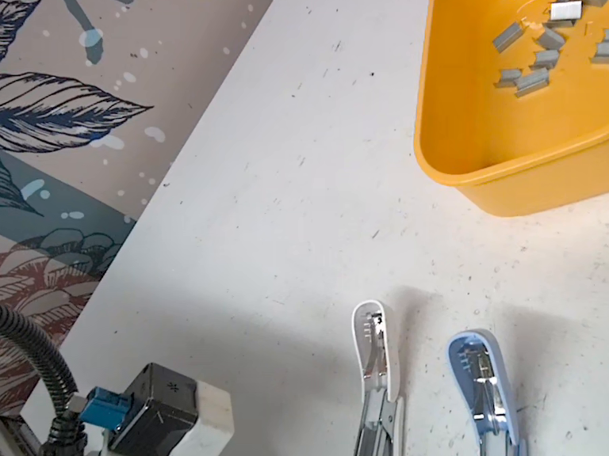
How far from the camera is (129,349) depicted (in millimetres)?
626

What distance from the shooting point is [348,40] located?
618 mm

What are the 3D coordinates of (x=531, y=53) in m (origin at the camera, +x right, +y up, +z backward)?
(0.177, 0.130, -0.390)

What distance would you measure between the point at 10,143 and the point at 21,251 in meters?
0.12

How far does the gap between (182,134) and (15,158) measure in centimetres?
19.8

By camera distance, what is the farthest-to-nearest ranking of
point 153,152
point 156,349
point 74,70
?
point 153,152 > point 74,70 > point 156,349

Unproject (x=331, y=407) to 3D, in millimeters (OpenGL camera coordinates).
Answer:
(21, -117, -381)

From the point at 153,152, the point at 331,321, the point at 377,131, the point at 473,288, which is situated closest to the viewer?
the point at 473,288

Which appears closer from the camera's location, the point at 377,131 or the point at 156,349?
the point at 377,131

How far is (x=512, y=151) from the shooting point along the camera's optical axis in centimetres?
35.9

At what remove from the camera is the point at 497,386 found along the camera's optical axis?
257mm

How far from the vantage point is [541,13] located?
0.40m

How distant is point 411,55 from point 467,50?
0.353ft

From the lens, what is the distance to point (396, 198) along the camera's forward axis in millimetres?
431

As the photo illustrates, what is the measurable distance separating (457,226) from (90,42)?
23.95 inches

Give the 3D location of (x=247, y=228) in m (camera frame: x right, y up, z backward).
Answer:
(-0.049, 0.000, -0.576)

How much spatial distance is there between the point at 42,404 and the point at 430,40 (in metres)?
0.58

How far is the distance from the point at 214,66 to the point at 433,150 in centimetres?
61.0

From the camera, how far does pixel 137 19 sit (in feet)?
2.70

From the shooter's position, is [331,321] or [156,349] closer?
[331,321]

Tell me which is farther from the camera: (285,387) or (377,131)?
(377,131)

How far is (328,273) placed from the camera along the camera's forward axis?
1.475ft

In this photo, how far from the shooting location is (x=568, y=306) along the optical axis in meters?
0.28
